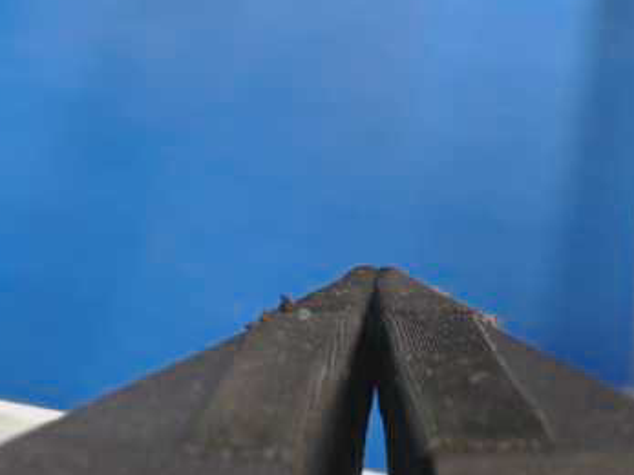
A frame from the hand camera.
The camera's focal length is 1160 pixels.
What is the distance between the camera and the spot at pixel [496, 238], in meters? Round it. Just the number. 0.28
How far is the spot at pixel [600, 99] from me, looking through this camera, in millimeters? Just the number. 308
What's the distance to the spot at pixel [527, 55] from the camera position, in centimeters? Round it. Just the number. 32
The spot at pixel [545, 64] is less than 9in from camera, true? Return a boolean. False
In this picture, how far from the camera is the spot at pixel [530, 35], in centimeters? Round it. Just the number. 32
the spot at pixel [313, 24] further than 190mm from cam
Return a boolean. True
